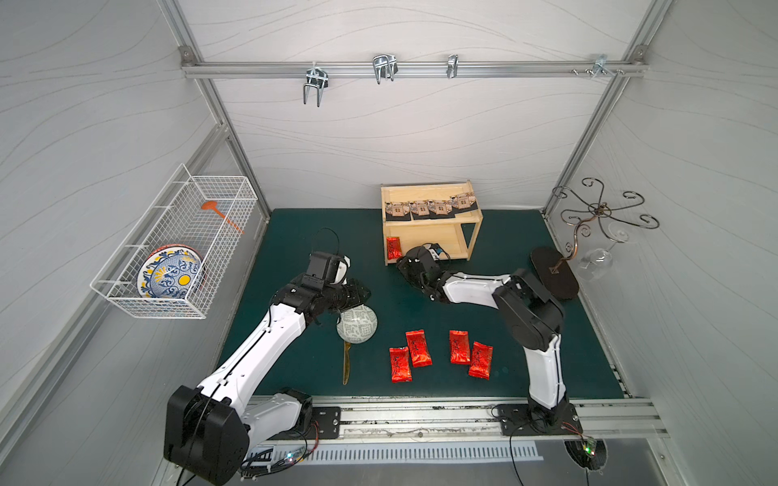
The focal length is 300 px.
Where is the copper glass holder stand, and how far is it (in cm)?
(556, 270), 102.5 cm
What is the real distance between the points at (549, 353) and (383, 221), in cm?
54.5
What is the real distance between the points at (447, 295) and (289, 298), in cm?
36.6
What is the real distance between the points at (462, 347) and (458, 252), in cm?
35.2
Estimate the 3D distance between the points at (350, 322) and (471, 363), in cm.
37.1
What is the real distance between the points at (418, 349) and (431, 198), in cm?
47.3
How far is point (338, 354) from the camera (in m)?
0.861
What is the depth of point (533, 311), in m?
0.557
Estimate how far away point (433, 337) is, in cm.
89.7
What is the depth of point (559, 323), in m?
0.557
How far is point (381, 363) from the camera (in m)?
0.847
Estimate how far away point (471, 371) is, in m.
0.821
